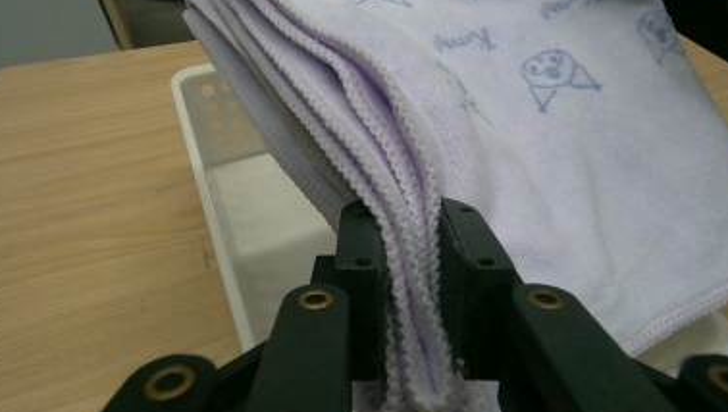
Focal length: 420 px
<question>What's the distance from my viewpoint to the towel at <555, 124>?</question>
<answer>approximately 15.3 cm</answer>
<question>Please report the distance between the lens and the basket at <207, 135>.</question>
<answer>approximately 31.9 cm</answer>
<question>How far back from point <316, 299> is point <22, 208> along the optical axis?</question>
<answer>approximately 23.1 cm</answer>
